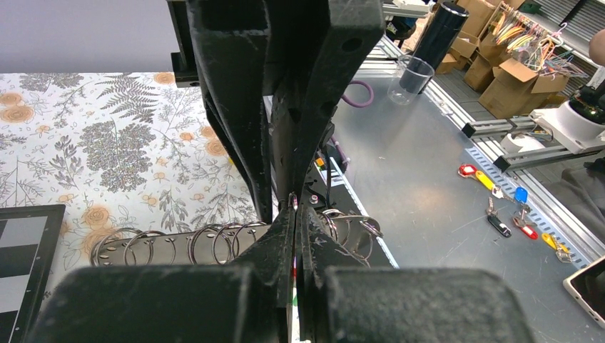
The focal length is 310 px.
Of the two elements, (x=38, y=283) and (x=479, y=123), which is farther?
(x=479, y=123)

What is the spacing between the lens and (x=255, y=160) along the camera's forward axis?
137 mm

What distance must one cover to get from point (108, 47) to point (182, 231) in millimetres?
417

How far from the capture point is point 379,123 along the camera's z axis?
2.229ft

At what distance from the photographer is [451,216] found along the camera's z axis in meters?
0.542

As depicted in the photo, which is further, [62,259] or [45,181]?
[45,181]

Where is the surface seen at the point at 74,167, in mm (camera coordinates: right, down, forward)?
(-325, -10, 430)

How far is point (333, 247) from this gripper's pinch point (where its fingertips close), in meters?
0.059

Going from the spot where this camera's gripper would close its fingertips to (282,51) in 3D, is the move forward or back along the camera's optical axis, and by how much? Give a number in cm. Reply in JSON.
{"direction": "back", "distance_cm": 2.6}

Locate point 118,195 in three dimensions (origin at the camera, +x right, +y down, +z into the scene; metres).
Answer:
(-0.256, 0.028, 0.419)

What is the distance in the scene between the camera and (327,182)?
51.4 centimetres

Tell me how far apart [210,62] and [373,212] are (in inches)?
17.61

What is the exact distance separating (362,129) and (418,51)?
0.267m

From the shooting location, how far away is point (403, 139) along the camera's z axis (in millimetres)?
661

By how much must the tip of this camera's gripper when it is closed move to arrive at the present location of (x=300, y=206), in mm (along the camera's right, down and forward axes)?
(1, -4, -9)

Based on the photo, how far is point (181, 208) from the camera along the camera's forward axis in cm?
42.9

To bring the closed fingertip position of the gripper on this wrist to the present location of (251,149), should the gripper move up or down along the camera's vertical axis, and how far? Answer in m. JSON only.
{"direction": "up", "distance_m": 0.030}

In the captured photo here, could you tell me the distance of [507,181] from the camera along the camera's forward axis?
2.120 ft

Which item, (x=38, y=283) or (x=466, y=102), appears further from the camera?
(x=466, y=102)

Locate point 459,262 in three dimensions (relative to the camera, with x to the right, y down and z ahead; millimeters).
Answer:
(243, 137, 477)

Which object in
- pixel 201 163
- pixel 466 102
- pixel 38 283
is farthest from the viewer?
pixel 466 102

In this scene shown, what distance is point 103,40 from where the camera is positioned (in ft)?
1.858

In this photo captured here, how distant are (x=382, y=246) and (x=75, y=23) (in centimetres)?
64.0

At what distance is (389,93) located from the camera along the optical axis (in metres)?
0.761

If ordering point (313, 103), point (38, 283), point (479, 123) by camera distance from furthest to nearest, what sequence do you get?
point (479, 123) → point (38, 283) → point (313, 103)

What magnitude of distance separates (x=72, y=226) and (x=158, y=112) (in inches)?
9.59

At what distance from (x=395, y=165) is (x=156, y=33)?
1.751ft
